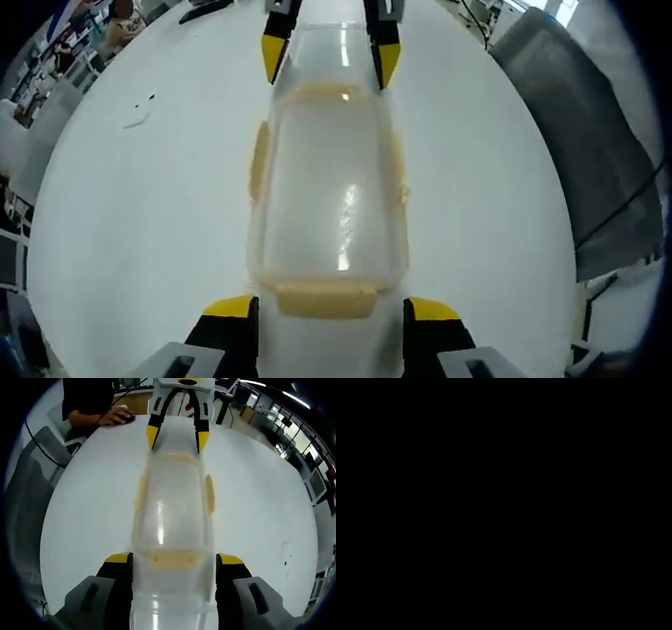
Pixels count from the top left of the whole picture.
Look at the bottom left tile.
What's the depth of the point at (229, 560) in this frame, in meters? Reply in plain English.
From the viewpoint of this photo, the point at (229, 560) is 0.084 meters away.
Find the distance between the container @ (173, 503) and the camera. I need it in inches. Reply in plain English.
The container @ (173, 503) appears at a camera distance of 6.6 inches.
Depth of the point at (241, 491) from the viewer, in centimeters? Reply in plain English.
In this image, the depth of the point at (241, 491) is roughly 19.4 centimeters.
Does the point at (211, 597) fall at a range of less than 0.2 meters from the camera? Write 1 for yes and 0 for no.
1
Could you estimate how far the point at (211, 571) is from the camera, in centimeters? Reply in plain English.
In this image, the depth of the point at (211, 571) is roughly 13.1 centimeters.
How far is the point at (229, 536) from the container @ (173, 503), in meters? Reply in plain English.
The distance from the point at (229, 536) to the container @ (173, 503) is 0.102 meters.
